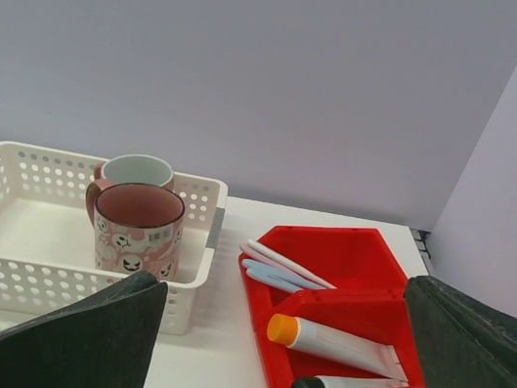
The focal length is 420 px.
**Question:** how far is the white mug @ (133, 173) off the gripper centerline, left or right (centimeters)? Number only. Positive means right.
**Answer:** -18.9

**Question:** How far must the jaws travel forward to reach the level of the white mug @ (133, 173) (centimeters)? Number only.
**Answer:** 29.9

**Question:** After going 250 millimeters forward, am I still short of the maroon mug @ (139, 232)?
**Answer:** No

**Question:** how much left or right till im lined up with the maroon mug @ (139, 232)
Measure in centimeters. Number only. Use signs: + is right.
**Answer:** -13.9

